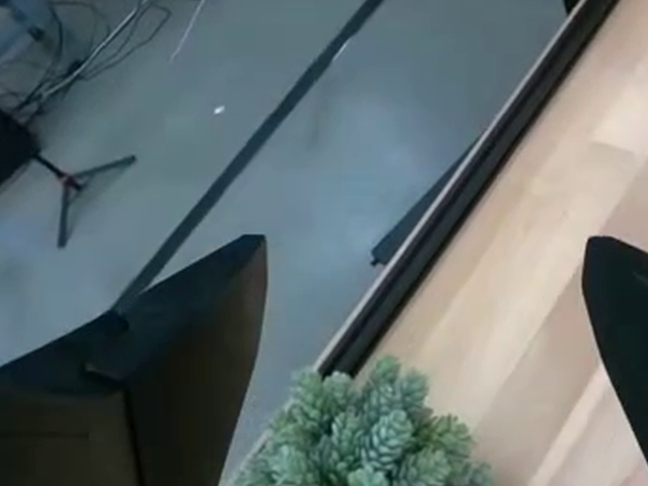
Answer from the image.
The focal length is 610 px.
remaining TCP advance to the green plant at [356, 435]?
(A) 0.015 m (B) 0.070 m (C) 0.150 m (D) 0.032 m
(C)
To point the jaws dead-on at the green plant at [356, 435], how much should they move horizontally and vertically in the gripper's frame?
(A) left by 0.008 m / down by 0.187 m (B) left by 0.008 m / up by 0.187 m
(A)
